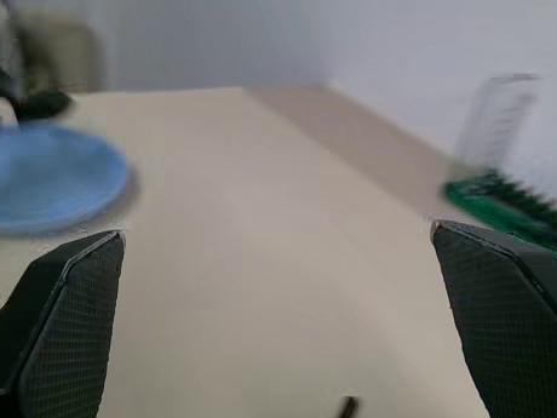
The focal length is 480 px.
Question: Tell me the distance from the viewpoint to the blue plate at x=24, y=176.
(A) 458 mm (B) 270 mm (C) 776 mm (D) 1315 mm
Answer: (A) 458 mm

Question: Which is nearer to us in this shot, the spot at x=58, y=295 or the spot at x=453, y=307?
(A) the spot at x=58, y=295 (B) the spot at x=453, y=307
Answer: (A) the spot at x=58, y=295

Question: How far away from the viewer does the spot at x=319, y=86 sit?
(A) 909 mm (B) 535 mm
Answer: (A) 909 mm

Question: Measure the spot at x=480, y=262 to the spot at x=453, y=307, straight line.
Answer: 17 mm

